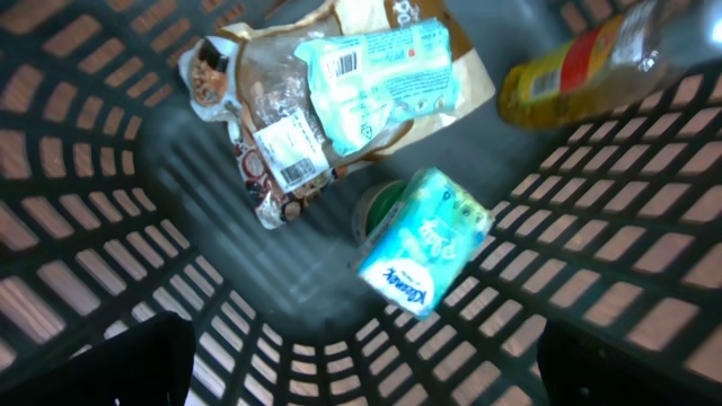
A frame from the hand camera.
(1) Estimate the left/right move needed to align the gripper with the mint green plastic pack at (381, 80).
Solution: The lateral offset of the mint green plastic pack at (381, 80) from the gripper fingertips is 1.5 centimetres to the right.
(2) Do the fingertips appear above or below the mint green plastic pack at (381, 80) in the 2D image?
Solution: In the 2D image, the fingertips are below the mint green plastic pack at (381, 80).
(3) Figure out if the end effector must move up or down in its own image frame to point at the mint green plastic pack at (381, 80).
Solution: To point straight at the mint green plastic pack at (381, 80), the robot's hand shifts in its camera picture up.
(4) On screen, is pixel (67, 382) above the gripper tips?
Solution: No.
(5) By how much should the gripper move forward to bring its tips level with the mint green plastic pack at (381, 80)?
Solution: Along the tool axis, the mint green plastic pack at (381, 80) sits beyond the tool tip by 20.5 centimetres.
